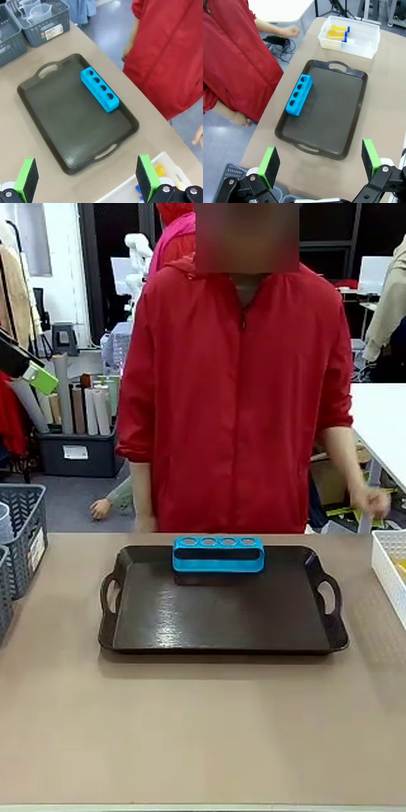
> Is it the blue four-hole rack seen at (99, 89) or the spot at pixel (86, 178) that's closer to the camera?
That would be the spot at pixel (86, 178).
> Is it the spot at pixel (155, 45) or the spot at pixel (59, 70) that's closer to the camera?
That would be the spot at pixel (155, 45).
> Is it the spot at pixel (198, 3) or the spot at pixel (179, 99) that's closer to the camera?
That would be the spot at pixel (198, 3).
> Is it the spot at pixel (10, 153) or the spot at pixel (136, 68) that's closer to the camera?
That would be the spot at pixel (10, 153).
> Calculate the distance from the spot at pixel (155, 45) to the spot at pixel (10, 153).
Around 24.8 in, point to point.
